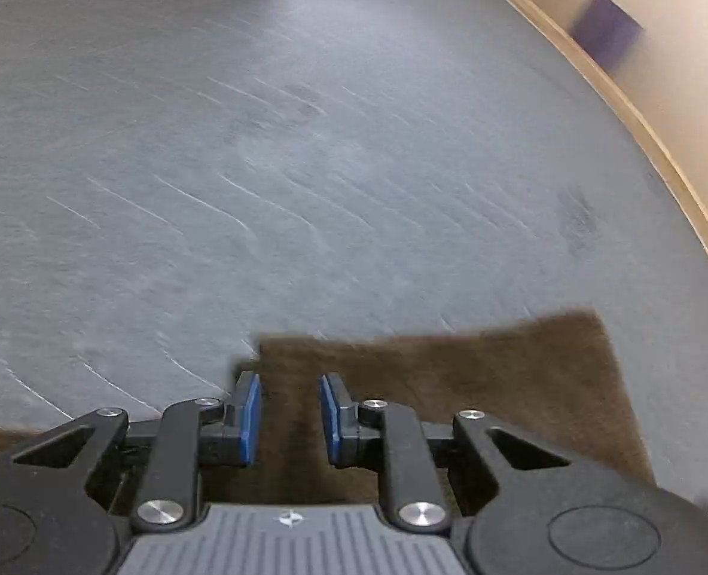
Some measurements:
Where along the depth axis is the spot at column 224, row 24, counting from the camera? I'd say 41.9 cm.
ok so the spot at column 25, row 363 and the spot at column 245, row 170, which one is further away from the camera in this shot The spot at column 245, row 170, I'd say.
the spot at column 647, row 355 further from lens than the spot at column 17, row 313 yes
Give me the depth of the spot at column 211, row 51. I'd say 38.2 cm.
What depth would a depth sensor at the camera report for the spot at column 657, row 426? It's roughly 35.5 cm from the lens.
